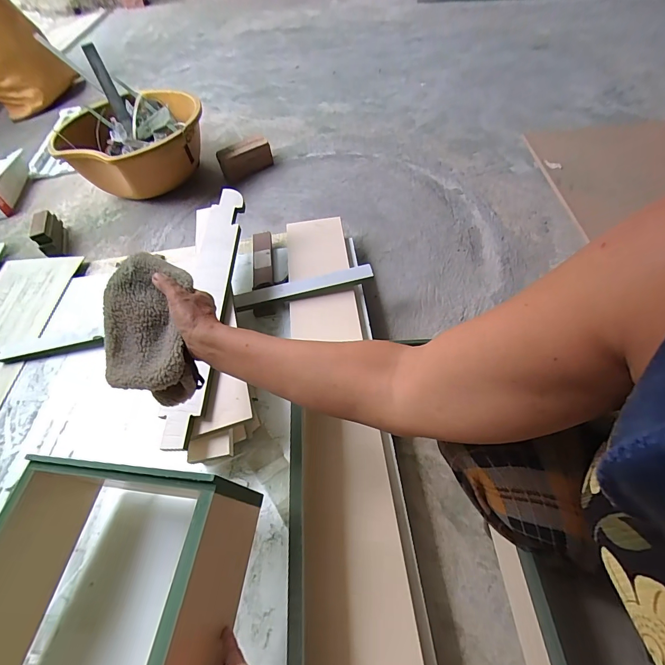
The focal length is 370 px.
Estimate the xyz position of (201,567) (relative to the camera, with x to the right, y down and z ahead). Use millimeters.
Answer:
(-146, 261, 418)

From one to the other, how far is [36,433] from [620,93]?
181.5cm

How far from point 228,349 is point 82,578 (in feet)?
1.418

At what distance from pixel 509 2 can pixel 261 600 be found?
2056 millimetres

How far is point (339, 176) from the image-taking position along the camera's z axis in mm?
1092

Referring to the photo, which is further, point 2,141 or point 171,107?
point 2,141

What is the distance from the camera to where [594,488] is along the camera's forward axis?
0.257 meters

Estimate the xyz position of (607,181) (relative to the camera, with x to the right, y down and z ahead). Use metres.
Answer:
(0.720, -0.397, 0.940)

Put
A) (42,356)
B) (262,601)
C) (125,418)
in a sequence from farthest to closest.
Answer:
(42,356) → (125,418) → (262,601)

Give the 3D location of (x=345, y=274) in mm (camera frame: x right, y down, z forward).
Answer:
(28, -121, 759)

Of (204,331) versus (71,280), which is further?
(71,280)

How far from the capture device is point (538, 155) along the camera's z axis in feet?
3.268

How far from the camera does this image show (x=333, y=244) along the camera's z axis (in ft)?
2.951

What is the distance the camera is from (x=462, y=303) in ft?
2.673

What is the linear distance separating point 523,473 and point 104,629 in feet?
1.880

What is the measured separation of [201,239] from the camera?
0.774 m

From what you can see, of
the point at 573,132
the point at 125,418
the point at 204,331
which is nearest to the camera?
the point at 204,331

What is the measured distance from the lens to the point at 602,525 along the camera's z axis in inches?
9.61

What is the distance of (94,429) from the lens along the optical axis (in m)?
0.666

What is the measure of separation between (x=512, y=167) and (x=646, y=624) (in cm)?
108.5

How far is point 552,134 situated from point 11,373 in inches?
56.60

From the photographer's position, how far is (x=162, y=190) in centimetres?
106.9

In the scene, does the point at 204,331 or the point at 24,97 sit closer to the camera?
the point at 204,331
